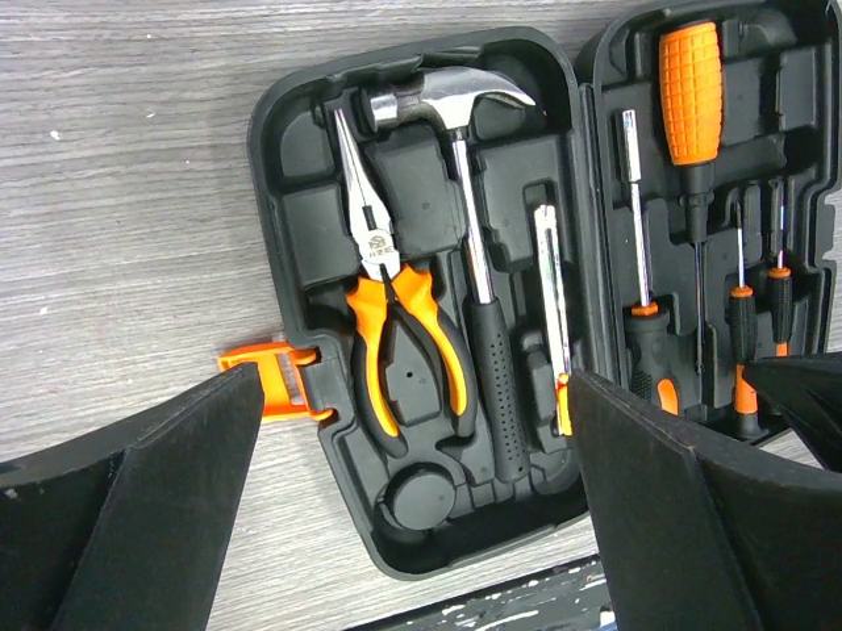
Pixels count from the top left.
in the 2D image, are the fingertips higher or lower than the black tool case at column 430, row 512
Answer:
In the 2D image, the fingertips appear higher than the black tool case at column 430, row 512.
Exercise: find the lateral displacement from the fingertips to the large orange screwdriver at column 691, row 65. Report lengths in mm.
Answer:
Estimate: 126mm to the right.
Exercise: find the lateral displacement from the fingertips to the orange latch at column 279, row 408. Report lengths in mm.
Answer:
Estimate: 68mm to the left.
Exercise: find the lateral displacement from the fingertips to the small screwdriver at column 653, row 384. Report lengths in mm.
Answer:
Estimate: 128mm to the right.
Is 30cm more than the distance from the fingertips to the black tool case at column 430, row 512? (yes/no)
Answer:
yes
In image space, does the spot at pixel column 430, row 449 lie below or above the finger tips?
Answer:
In the picture, the spot at pixel column 430, row 449 is below the finger tips.
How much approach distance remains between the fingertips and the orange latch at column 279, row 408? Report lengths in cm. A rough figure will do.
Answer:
That'd be 4cm.
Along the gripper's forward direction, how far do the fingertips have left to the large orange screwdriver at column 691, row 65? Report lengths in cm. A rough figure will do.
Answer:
Around 16cm to go.
